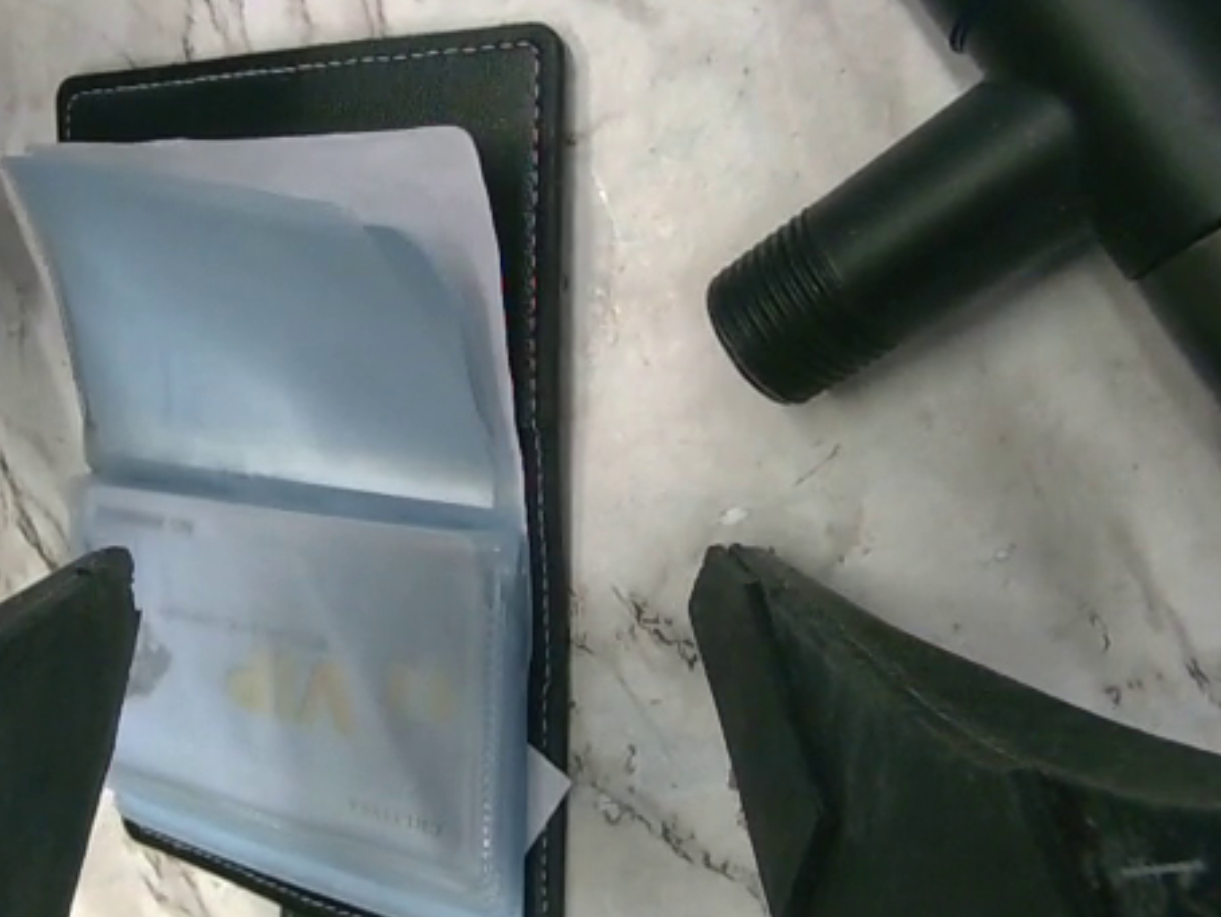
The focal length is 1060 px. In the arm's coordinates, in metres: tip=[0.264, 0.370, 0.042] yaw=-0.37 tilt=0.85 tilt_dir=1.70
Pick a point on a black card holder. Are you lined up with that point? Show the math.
Black card holder: at (490, 84)
Going straight down, the gripper lands at: (477, 547)
Gap right in the picture ≈ 0.002 m
Gap up in the picture ≈ 0.069 m
Picture right, in the arm's axes = (cos(yaw), sin(yaw)) = (cos(-0.37), sin(-0.37)) = (0.932, -0.362)
Picture up, in the arm's axes = (-sin(yaw), cos(yaw)) = (0.362, 0.932)
Move = gap right * picture right + gap up * picture up = 0.002 * (0.932, -0.362) + 0.069 * (0.362, 0.932) = (0.027, 0.064) m
New position = tip + move = (0.264, 0.370) + (0.027, 0.064) = (0.291, 0.434) m
Length of the move = sqrt(0.027^2 + 0.064^2) = 0.069 m
Lined up (within 0.02 m)? 0.069 >= 0.02, so no
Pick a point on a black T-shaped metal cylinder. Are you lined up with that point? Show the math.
Black T-shaped metal cylinder: at (1141, 111)
Going straight down, the gripper lands at: (477, 547)
Gap right in the picture ≈ 0.082 m
Gap up in the picture ≈ 0.056 m
Picture right, in the arm's axes = (cos(yaw), sin(yaw)) = (cos(-0.37), sin(-0.37)) = (0.932, -0.362)
Picture up, in the arm's axes = (-sin(yaw), cos(yaw)) = (0.362, 0.932)
Move = gap right * picture right + gap up * picture up = 0.082 * (0.932, -0.362) + 0.056 * (0.362, 0.932) = (0.097, 0.023) m
New position = tip + move = (0.264, 0.370) + (0.097, 0.023) = (0.361, 0.393) m
Length of the move = sqrt(0.097^2 + 0.023^2) = 0.100 m
Lined up (within 0.02 m)? 0.100 >= 0.02, so no
